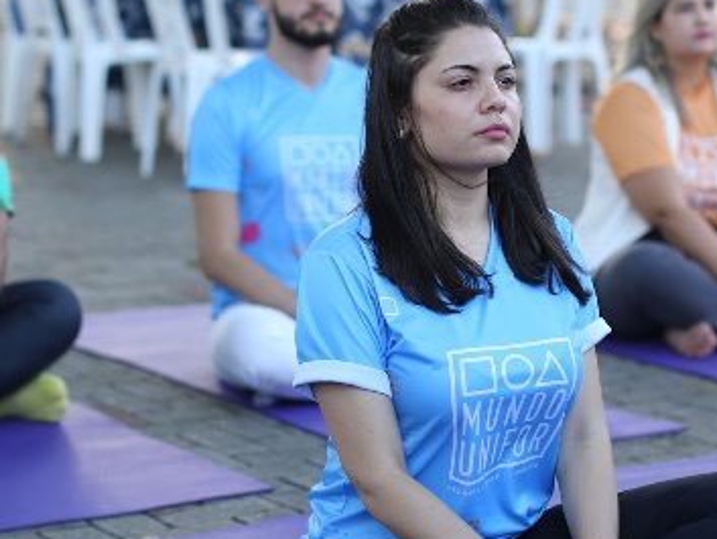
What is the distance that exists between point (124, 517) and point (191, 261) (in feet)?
11.5

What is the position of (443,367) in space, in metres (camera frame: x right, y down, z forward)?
(0.14, 0.15, 2.87)

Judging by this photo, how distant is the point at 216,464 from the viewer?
4.73m

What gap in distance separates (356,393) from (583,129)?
30.0 feet

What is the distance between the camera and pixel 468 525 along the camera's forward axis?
2892mm

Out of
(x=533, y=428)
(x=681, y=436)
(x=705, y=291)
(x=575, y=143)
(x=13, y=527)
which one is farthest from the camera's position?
(x=575, y=143)

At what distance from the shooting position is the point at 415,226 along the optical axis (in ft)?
9.56

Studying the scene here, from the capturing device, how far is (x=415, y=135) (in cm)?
296

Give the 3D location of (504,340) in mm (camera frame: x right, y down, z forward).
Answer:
(236, 115, 2918)

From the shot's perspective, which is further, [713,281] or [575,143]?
[575,143]

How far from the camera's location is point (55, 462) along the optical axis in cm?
472

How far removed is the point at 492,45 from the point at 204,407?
2.66 m

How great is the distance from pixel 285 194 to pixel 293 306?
33 centimetres

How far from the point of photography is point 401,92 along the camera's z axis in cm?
296

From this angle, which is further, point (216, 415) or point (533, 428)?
point (216, 415)

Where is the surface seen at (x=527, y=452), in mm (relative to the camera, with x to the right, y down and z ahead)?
(282, 306, 3023)

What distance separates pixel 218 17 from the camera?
9895 mm

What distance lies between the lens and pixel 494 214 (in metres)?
3.04

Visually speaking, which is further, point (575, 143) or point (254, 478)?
point (575, 143)

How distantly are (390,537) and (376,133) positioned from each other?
0.66 meters

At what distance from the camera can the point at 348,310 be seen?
2.87 metres

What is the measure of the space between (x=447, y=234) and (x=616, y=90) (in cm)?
318

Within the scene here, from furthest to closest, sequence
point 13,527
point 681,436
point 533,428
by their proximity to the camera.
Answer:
1. point 681,436
2. point 13,527
3. point 533,428
